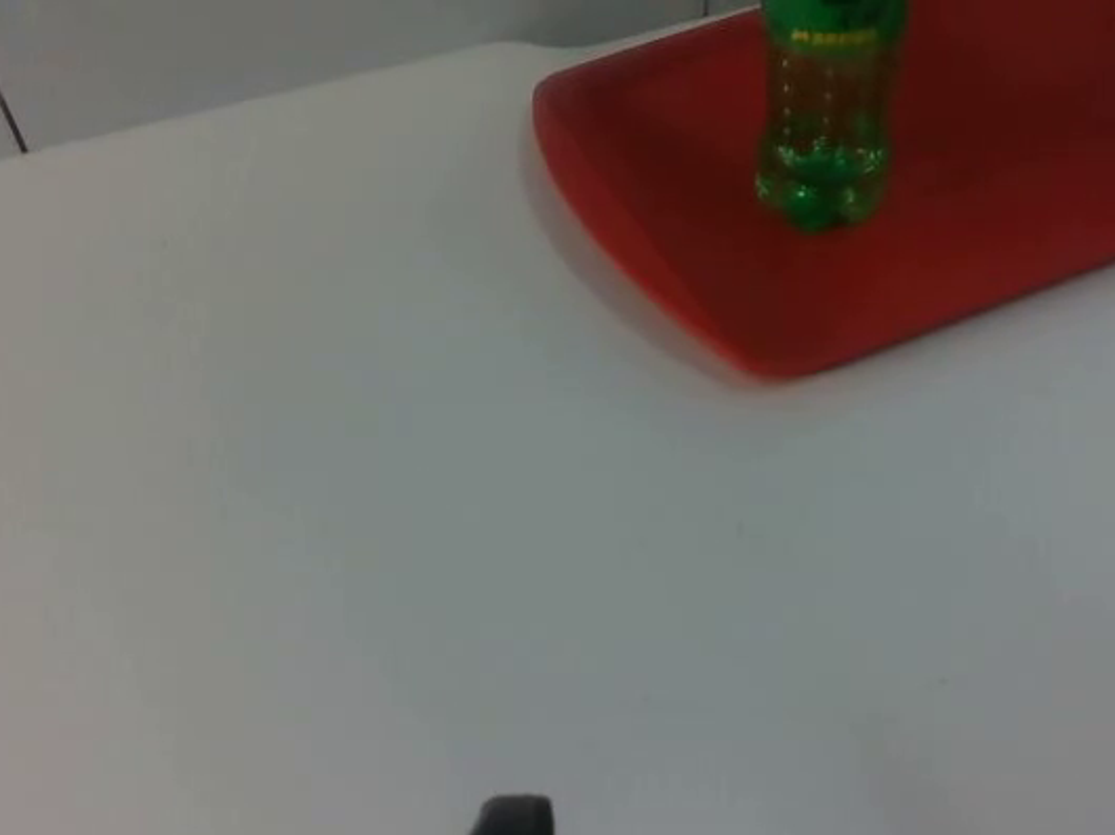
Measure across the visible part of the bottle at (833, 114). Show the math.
Real size: about 5.2 cm
Opposite edges: (768, 113), (886, 116)
Apparent size = sqrt((886 - 768)^2 + (116 - 113)^2) = 118 px
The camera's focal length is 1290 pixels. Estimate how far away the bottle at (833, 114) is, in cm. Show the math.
Depth = focal length * real size / apparent size = 1290 * 5.2 / 118 = 56.8 cm
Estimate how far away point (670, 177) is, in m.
0.648
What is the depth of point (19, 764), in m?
0.460
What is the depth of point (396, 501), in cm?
52.8
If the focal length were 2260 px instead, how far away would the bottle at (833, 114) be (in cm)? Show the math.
Depth = focal length * real size / apparent size = 2260 * 5.2 / 118 = 99.6 cm
